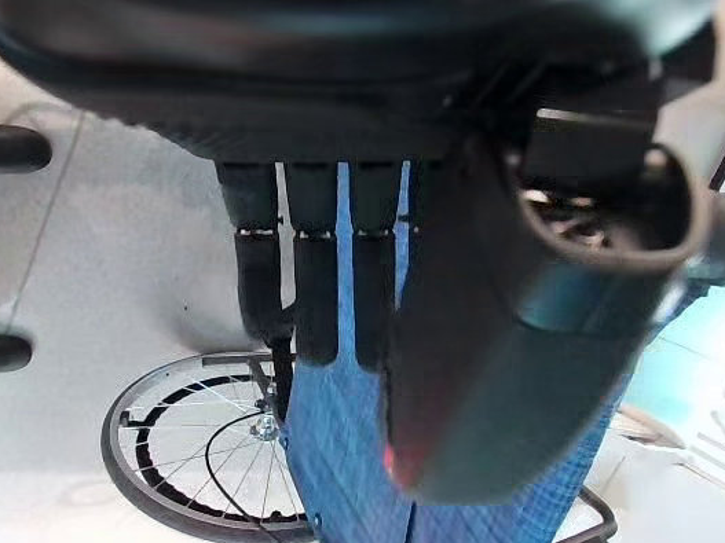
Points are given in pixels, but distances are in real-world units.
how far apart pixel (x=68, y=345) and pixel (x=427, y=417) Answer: Around 841 mm
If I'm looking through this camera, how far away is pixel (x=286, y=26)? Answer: Around 42 mm
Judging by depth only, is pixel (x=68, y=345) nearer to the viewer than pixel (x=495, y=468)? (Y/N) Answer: N
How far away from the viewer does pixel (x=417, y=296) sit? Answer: Around 66 mm
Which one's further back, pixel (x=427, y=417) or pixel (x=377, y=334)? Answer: Pixel (x=377, y=334)
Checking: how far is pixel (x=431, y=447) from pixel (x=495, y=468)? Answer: Around 11 mm
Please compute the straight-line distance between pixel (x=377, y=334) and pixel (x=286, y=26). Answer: Around 99 mm
